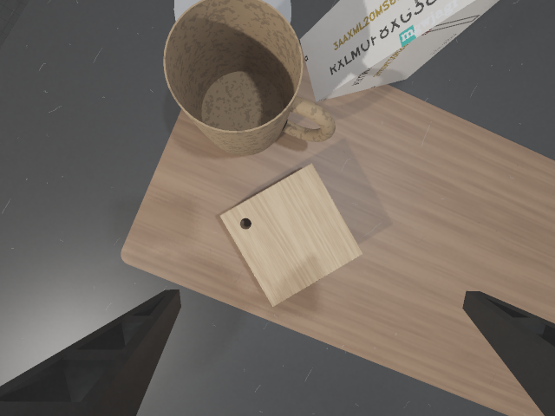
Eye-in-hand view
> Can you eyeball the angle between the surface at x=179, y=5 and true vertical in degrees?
90 degrees.
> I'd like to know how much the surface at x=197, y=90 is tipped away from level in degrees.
88 degrees.
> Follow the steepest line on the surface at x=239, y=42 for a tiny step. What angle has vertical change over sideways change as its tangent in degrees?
89 degrees.
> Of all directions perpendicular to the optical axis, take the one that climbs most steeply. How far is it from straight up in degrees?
87 degrees.
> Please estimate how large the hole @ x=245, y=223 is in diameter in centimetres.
0.9 cm.
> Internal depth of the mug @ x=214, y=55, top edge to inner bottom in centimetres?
9.4 cm.
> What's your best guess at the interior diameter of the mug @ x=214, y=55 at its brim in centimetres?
7.5 cm.
